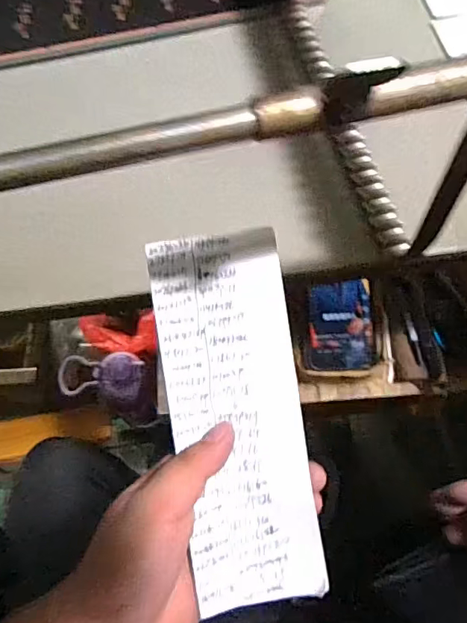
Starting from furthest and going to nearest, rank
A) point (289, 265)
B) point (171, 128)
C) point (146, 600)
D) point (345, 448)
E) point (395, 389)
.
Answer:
point (345, 448), point (395, 389), point (289, 265), point (146, 600), point (171, 128)

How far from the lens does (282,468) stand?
279mm

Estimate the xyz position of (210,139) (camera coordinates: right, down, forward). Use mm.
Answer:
(-8, -61, 173)

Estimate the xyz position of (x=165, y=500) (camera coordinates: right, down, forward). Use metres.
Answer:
(-0.034, 0.095, 0.247)

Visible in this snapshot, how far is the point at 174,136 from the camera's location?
0.171 metres

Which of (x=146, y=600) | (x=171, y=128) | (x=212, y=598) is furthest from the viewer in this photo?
(x=212, y=598)

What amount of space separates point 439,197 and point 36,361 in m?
0.662

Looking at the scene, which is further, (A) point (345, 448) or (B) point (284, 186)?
(A) point (345, 448)

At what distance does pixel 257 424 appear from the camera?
0.928 feet

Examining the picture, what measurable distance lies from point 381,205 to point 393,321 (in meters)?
0.237

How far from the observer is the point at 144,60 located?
449 mm

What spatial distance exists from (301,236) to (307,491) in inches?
6.98

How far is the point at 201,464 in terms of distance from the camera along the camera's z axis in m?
0.257

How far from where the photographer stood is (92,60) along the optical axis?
17.57 inches

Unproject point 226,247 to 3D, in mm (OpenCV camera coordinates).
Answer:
(-4, -37, 280)

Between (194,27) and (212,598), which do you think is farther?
(194,27)

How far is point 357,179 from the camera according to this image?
14.69 inches

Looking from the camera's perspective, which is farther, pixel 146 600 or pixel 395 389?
pixel 395 389

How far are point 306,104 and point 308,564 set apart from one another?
0.792 ft

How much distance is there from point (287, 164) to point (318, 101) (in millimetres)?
220

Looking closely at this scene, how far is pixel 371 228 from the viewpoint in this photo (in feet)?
1.160

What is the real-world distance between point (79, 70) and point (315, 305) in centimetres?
32.8

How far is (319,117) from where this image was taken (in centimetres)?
17.0
